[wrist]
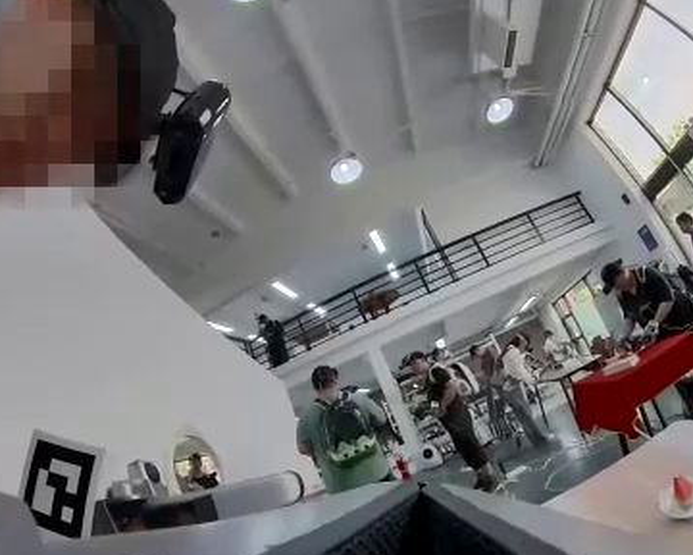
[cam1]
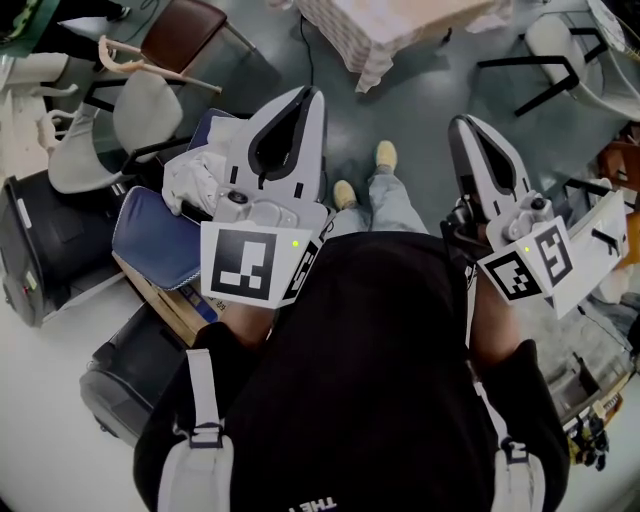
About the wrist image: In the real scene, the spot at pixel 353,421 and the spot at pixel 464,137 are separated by 6.39m, point to point.
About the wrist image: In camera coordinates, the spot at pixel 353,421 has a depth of 1.79m.
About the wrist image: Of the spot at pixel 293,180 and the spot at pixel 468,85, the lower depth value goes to the spot at pixel 468,85.
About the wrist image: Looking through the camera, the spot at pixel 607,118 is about 3.73m away.
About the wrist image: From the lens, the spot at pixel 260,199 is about 6.63m away.
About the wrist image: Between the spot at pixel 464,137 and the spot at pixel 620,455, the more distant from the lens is the spot at pixel 464,137.
